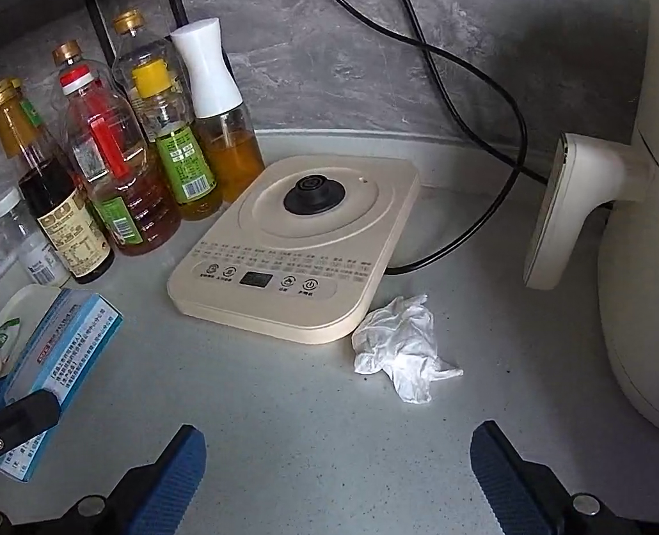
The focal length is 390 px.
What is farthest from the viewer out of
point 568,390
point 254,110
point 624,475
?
point 254,110

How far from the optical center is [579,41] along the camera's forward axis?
23.8 centimetres

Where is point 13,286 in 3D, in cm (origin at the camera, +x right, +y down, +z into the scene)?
(-39.3, 0.8, 37.3)

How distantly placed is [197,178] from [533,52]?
0.348 meters

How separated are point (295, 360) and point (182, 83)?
0.982 feet

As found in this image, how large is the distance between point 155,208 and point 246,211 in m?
0.108

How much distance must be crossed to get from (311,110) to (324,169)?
2.90 inches

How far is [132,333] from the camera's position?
0.312 m

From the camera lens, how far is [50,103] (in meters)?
0.377

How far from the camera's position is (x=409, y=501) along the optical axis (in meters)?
0.180

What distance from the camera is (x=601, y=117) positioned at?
0.270 meters

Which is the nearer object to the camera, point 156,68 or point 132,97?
point 156,68

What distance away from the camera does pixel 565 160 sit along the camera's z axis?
0.584ft

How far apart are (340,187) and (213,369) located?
0.639ft

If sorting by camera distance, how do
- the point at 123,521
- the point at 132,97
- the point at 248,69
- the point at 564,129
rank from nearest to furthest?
the point at 123,521 < the point at 564,129 < the point at 132,97 < the point at 248,69

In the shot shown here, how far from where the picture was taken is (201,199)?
41.1cm

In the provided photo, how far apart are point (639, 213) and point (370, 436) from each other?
20.4 centimetres

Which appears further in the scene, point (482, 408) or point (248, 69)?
point (248, 69)

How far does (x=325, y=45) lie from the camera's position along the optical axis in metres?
0.347

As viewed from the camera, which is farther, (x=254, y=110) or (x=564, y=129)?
(x=254, y=110)

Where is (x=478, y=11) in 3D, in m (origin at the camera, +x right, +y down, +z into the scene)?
(0.122, -0.222, 0.265)

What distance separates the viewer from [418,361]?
0.743ft

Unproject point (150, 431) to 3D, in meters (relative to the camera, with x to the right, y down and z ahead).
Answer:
(-0.127, 0.111, 0.237)
